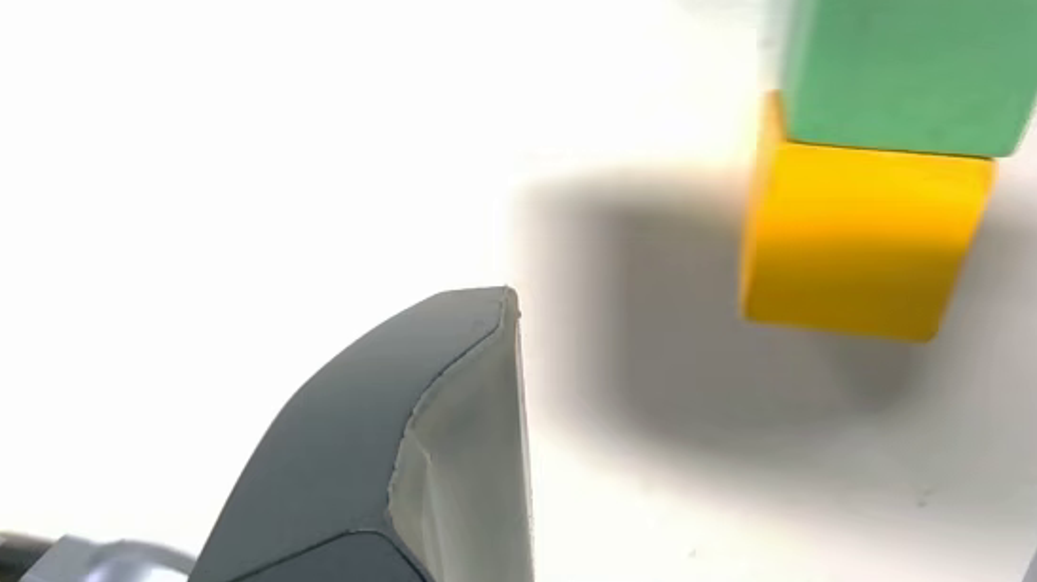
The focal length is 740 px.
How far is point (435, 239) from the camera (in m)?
0.22
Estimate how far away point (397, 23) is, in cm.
18.5
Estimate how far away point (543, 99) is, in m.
0.19
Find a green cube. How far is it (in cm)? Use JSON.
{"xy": [941, 29], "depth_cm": 12.2}
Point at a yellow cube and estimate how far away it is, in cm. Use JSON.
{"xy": [861, 245], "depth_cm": 14.5}
